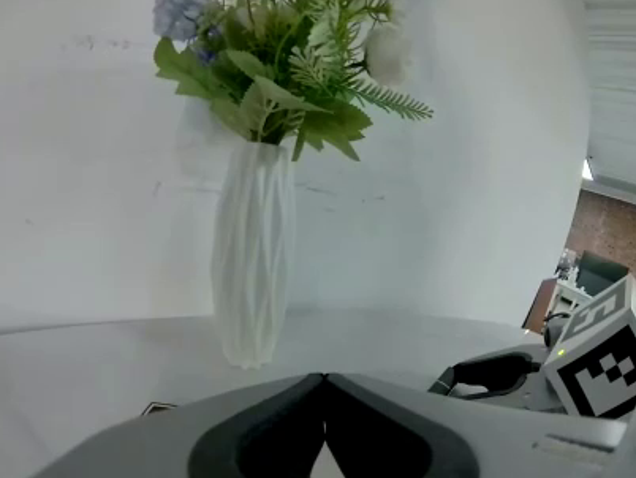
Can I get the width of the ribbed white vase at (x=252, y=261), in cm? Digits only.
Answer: 6.4
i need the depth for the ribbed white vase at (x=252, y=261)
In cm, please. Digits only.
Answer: 17.7
